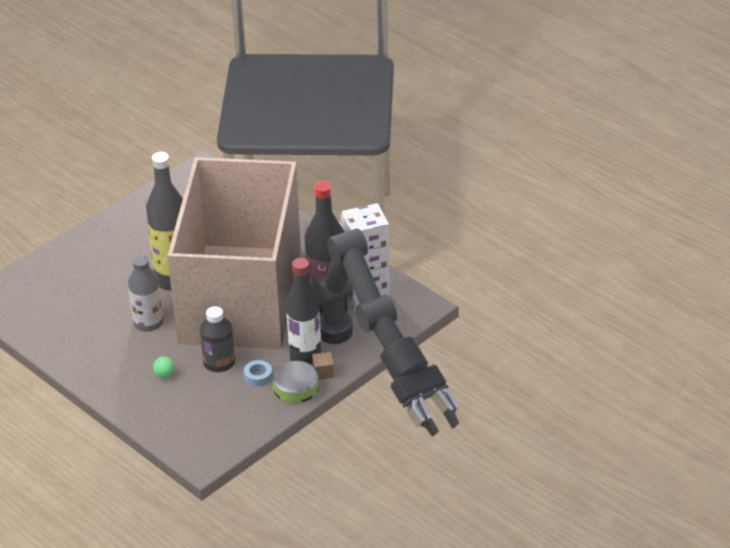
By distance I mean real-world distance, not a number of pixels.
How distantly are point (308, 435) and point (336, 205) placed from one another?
904 mm

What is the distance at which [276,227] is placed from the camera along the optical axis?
388.4 centimetres

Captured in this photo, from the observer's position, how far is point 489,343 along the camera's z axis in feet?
16.39

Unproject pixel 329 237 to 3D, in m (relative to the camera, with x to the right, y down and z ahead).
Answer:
(-0.066, -0.069, 3.628)

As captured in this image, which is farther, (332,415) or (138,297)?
(332,415)

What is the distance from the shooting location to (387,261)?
3.72 meters

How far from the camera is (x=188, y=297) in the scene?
3.63 m

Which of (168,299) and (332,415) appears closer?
(168,299)

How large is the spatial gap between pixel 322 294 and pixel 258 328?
0.457 feet

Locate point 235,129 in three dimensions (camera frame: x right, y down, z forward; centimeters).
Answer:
(-33.0, -36.9, 495.0)

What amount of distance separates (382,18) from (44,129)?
1219 millimetres

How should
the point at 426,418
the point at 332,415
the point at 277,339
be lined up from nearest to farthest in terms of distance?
the point at 426,418
the point at 277,339
the point at 332,415

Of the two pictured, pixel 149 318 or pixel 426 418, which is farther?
pixel 149 318

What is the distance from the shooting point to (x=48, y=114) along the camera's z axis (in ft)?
19.04

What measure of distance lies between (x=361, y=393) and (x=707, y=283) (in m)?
1.00

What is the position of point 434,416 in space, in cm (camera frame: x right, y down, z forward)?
(17.2, 35.2, 479.7)

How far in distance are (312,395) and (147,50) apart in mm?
2698

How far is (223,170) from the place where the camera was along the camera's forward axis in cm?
380.2

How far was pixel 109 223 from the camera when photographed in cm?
399.8

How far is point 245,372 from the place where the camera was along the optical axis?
3.62m

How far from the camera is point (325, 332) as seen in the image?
12.087 ft

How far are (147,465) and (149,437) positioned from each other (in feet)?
3.89

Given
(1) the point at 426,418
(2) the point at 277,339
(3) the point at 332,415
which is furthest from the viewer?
(3) the point at 332,415
